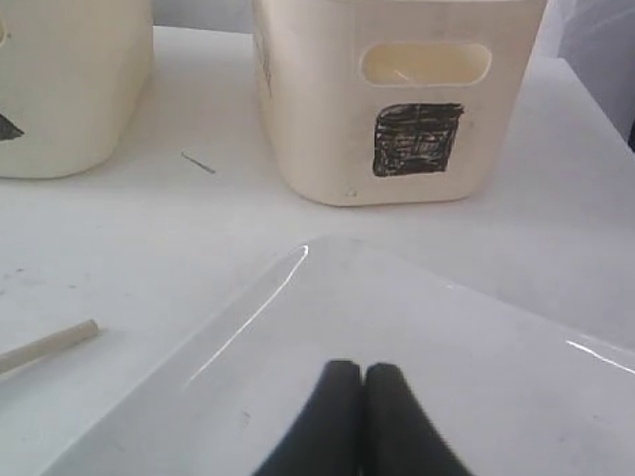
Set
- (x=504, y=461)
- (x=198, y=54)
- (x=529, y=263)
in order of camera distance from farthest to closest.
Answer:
(x=198, y=54)
(x=529, y=263)
(x=504, y=461)

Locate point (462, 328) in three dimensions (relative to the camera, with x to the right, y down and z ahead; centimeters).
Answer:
(7.9, 4.9, 36.0)

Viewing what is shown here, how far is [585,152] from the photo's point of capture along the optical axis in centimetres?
54.1

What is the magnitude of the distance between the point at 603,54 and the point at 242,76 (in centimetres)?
39.1

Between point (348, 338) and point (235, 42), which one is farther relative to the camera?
point (235, 42)

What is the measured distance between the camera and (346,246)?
40.7 centimetres

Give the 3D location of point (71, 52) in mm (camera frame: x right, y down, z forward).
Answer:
(-143, -108, 402)

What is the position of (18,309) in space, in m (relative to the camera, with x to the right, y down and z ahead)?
(-0.155, 0.037, 0.362)

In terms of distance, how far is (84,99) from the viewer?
1.413ft

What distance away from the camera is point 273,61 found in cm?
38.5

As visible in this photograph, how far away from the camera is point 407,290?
0.381m

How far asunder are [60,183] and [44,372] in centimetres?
17.0

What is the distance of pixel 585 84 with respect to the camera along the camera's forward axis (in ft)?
2.398

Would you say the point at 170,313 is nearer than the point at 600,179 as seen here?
Yes

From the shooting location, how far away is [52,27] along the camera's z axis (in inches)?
15.10

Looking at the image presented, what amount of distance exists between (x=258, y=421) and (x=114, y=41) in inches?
10.79

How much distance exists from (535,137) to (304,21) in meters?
0.290

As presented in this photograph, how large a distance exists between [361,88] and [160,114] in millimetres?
241

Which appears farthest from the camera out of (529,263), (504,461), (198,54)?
(198,54)

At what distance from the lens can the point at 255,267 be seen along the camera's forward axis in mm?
398

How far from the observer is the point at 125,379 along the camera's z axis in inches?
12.87

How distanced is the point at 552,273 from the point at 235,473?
230mm

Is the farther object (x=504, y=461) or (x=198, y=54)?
(x=198, y=54)
